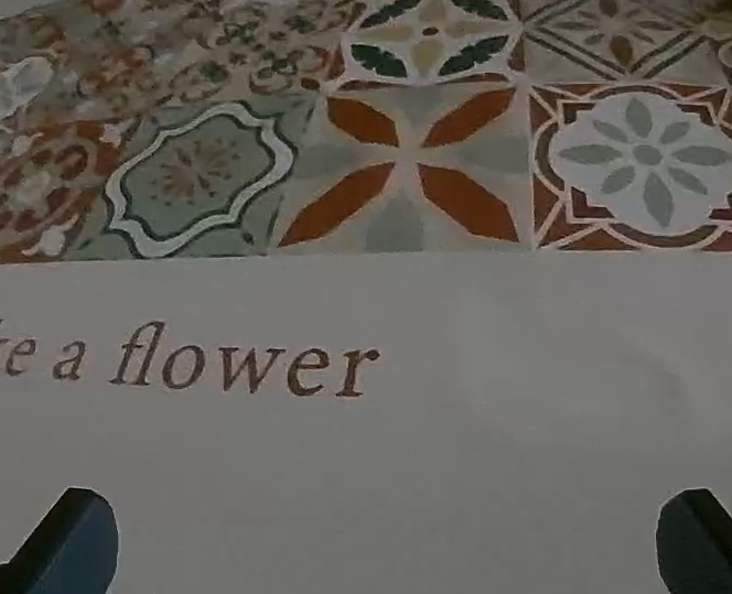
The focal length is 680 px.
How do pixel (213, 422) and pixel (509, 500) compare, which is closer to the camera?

The nearer one is pixel (509, 500).

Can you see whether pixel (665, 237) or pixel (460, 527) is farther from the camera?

Pixel (665, 237) is deeper.

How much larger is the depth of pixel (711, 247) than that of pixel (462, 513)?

Pixel (711, 247) is farther by 0.036 meters.

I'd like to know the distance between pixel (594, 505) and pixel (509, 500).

Best guess: 0.022 meters.

